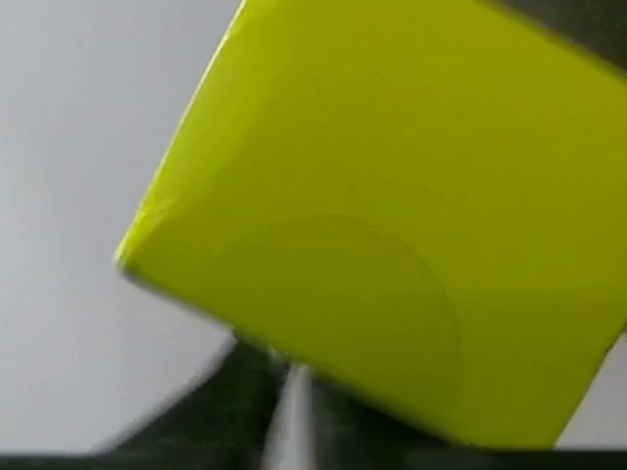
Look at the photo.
The camera is separated from the point at x=521, y=0 by 3.1 inches.
The camera is separated from the point at x=569, y=37 by 3.2 inches.
The camera is separated from the point at x=219, y=169 by 3.3 inches.
The camera is separated from the point at x=430, y=53 by 3.2 inches.
The camera is separated from the point at x=295, y=219 by 3.3 inches.
